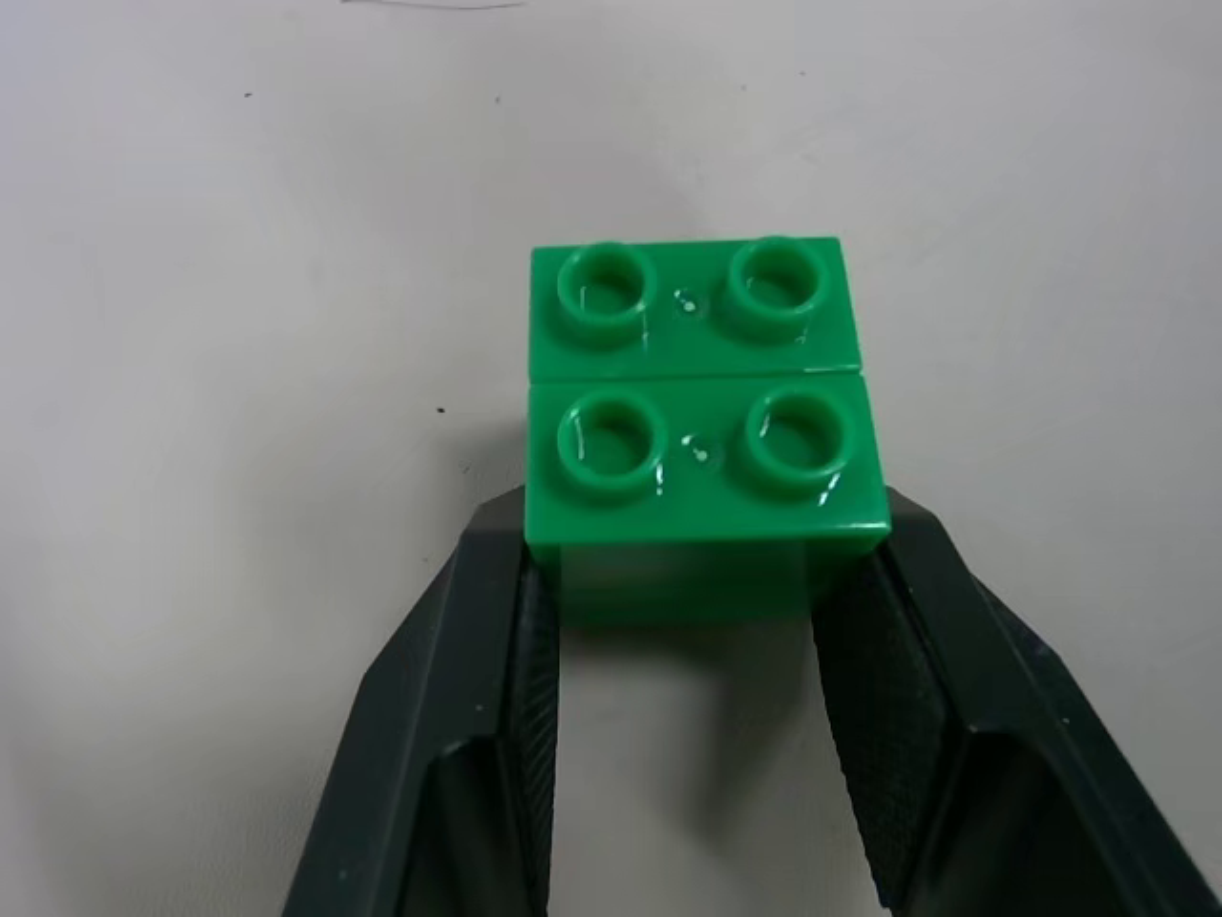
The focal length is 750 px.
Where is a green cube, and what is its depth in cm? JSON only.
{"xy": [707, 476], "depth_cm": 7.4}
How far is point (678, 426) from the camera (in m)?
0.08
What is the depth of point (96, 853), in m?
0.09
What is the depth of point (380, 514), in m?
0.10
